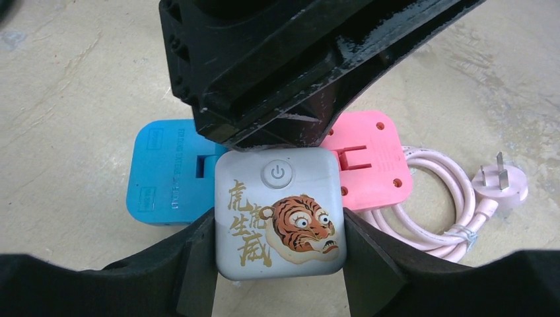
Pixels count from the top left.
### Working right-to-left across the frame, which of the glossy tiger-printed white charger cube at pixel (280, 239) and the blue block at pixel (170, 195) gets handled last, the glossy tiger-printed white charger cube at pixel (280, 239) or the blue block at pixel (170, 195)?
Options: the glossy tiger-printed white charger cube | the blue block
the blue block

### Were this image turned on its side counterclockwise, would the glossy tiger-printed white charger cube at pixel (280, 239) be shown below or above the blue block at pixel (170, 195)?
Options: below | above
above

